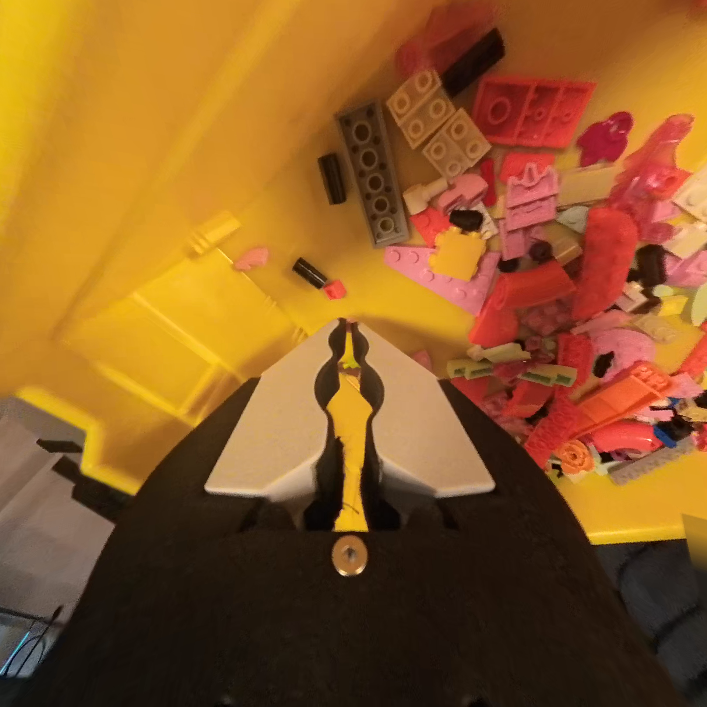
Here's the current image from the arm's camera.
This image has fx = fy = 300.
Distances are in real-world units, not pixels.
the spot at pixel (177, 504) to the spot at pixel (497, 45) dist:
5.6in
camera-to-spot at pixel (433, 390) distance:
3.6in
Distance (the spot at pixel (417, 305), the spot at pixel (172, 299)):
4.3in
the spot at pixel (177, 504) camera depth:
2.4in
